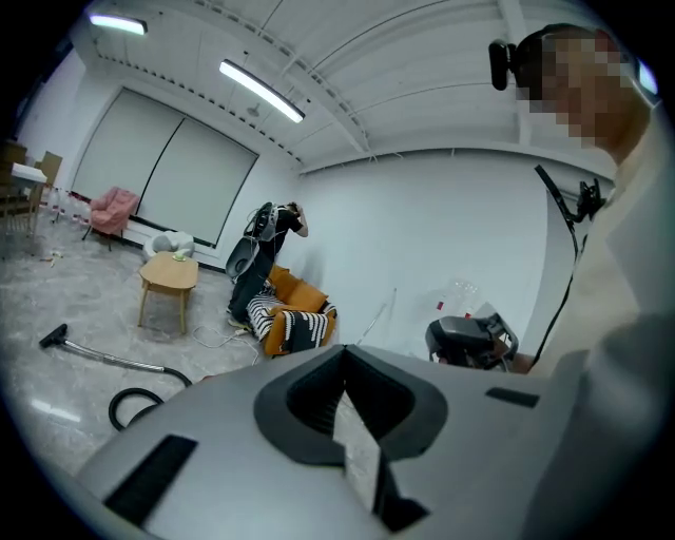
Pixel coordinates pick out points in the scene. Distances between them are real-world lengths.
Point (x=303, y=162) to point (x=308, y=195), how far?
105.9 centimeters
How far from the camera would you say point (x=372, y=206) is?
185.8 centimeters
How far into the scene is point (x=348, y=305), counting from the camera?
171.0 centimeters
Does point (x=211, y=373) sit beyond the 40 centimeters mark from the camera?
yes
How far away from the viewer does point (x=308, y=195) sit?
292.9 centimeters
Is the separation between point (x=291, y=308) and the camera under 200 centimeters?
yes
